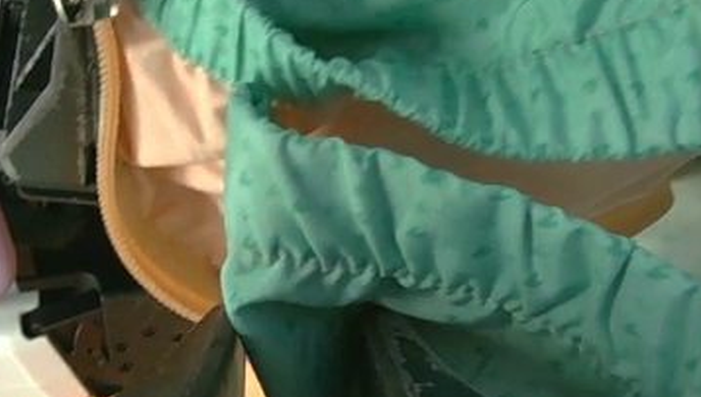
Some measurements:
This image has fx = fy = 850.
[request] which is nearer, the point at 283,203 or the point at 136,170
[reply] The point at 283,203
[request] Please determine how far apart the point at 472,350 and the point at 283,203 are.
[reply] 3.5 cm
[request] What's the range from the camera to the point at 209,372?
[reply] 10.7 cm
